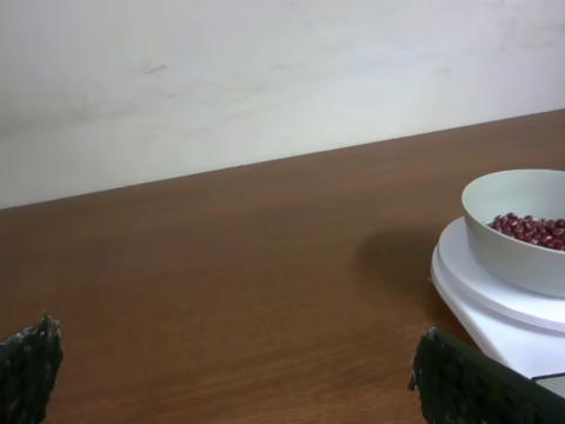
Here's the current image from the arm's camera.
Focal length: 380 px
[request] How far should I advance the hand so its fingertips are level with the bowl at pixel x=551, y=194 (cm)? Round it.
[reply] 22cm.
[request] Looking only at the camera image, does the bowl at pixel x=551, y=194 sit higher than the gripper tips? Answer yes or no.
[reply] Yes.
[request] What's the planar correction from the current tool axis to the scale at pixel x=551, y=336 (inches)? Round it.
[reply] 8in to the right and 4in down.
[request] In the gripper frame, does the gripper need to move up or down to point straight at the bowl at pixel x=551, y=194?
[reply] Down.
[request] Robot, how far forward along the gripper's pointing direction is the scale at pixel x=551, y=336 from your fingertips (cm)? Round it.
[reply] 12cm.
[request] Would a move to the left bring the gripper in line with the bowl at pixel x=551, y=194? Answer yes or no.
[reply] No.
